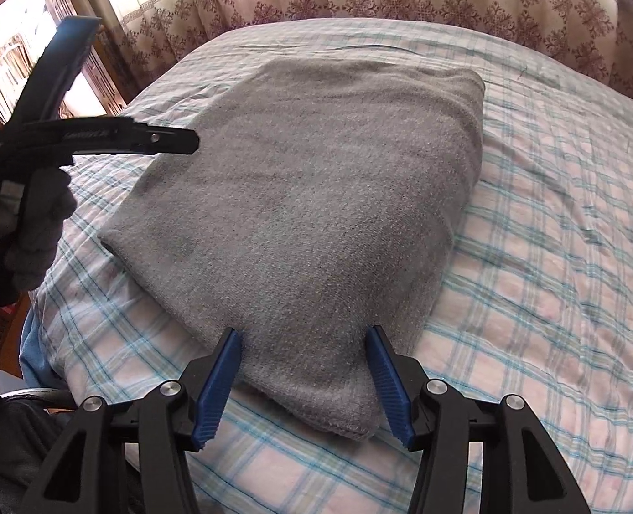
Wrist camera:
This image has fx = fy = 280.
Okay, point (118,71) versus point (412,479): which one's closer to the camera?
point (412,479)
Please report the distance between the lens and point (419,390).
about 7.5 cm
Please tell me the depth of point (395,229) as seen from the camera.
about 12.9 cm
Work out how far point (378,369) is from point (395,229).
about 6.4 cm
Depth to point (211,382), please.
about 7.8 cm
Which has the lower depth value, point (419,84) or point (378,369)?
point (378,369)
